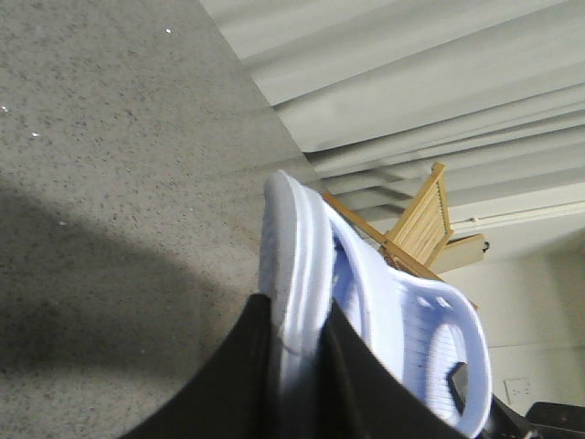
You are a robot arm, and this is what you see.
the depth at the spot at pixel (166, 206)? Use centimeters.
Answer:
The camera is 43.4 cm from the spot at pixel (166, 206).
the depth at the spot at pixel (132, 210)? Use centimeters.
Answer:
The camera is 38.2 cm from the spot at pixel (132, 210).
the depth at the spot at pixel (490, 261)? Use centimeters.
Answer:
The camera is 170.9 cm from the spot at pixel (490, 261).
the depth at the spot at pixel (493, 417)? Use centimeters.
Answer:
The camera is 35.6 cm from the spot at pixel (493, 417).
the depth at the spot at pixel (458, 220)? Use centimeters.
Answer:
The camera is 134.5 cm from the spot at pixel (458, 220).
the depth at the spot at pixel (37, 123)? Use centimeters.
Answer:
The camera is 30.6 cm from the spot at pixel (37, 123).
